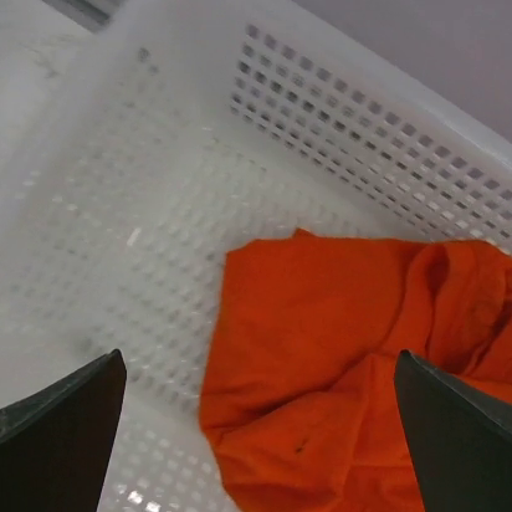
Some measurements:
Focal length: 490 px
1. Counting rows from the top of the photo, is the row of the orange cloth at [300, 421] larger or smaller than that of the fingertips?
larger
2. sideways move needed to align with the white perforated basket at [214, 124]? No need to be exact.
3 centimetres to the left
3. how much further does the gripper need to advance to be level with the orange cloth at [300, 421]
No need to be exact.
5 centimetres
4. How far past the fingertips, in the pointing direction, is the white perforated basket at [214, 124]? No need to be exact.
22 centimetres
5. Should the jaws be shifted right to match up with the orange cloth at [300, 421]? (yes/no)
yes
